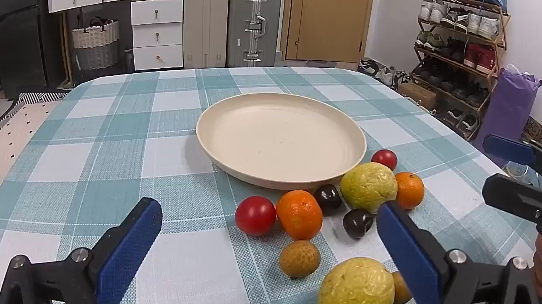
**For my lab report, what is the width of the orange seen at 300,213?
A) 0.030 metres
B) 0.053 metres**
A

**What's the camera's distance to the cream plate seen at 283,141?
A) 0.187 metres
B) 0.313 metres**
B

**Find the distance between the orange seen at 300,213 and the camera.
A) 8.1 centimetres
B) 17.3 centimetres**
B

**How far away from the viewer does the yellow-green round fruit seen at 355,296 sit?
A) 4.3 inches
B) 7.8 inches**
A

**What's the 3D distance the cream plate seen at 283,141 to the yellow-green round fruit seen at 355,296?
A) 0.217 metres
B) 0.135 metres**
A

